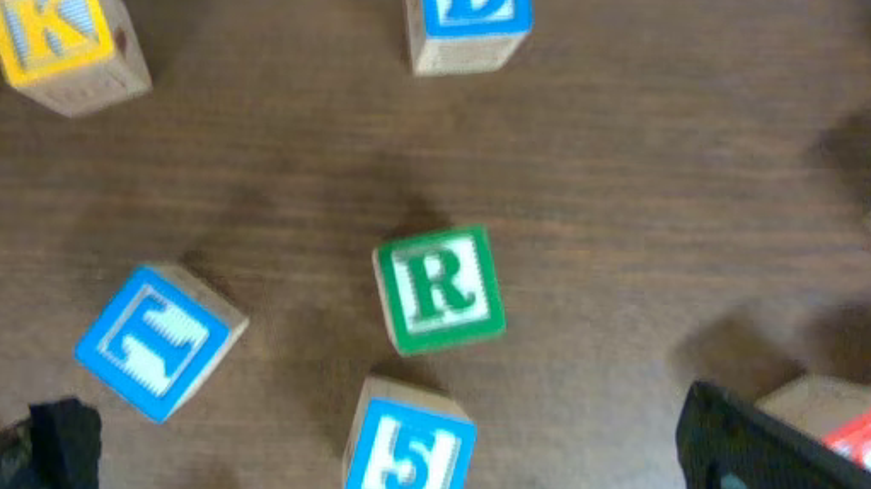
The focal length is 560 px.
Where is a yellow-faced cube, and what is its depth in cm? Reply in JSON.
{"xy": [67, 45], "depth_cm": 15.0}
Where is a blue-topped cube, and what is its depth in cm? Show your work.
Position in the image: (161, 338)
Opposite edges: (113, 299), (208, 376)
Apparent size = sqrt((208 - 113)^2 + (376 - 299)^2) = 122 px
True size: about 3.2 cm
Distance = focal length * true size / apparent size = 560 * 3.2 / 122 = 14.7 cm
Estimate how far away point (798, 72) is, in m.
0.188
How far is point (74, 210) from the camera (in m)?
0.177
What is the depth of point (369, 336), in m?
0.178
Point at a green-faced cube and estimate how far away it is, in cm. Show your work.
Position in the image: (433, 266)
Opposite edges: (381, 302), (495, 279)
Apparent size = sqrt((495 - 381)^2 + (302 - 279)^2) = 116 px
True size: about 3.1 cm
Distance = focal length * true size / apparent size = 560 * 3.1 / 116 = 15.0 cm
